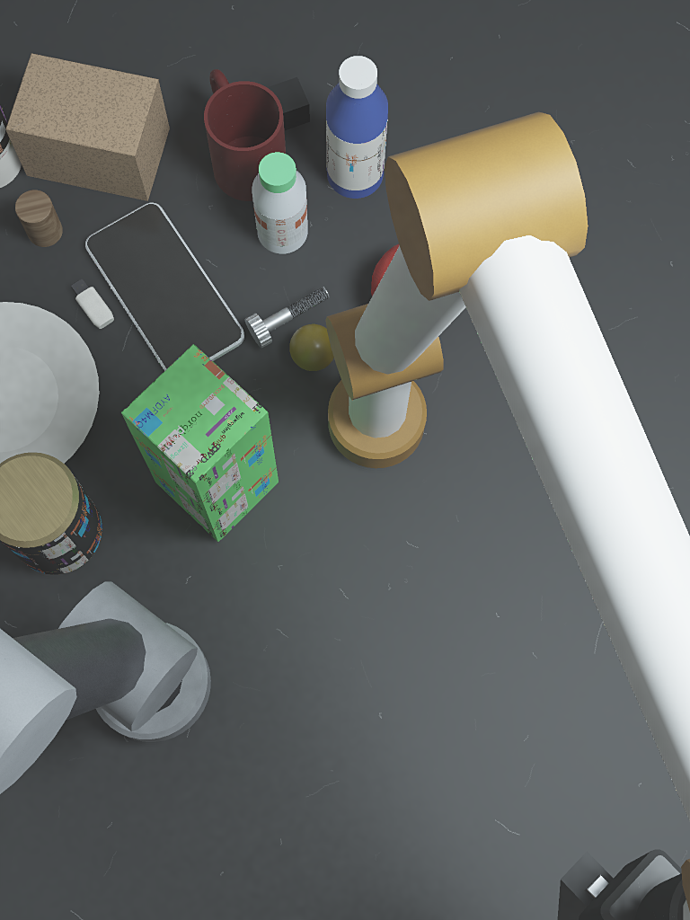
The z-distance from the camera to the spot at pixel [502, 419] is one hundred eleven centimetres.
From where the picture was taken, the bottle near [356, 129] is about one hundred six centimetres away.
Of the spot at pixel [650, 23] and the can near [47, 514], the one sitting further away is the spot at pixel [650, 23].
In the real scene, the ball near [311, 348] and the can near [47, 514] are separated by twenty-six centimetres, point to point.
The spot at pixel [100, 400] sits one hundred eleven centimetres from the camera.
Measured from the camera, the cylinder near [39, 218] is one hundred eleven centimetres away.
